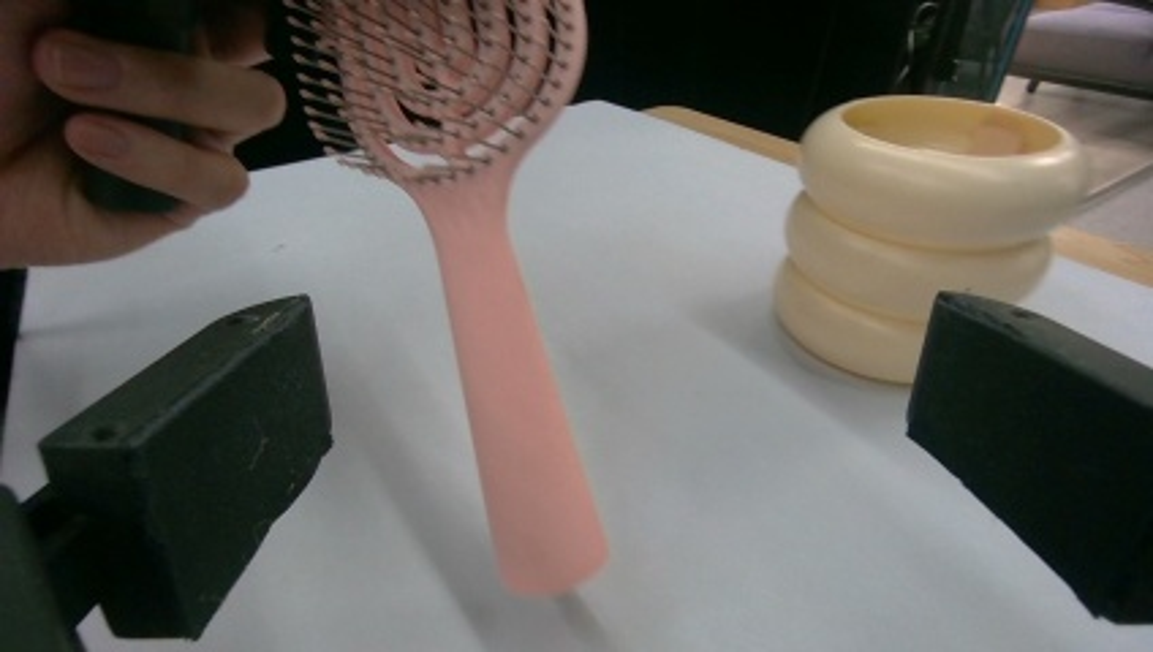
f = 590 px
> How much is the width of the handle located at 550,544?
2.4 centimetres
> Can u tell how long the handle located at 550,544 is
10.3 centimetres
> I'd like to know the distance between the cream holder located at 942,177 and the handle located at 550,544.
17.4 centimetres
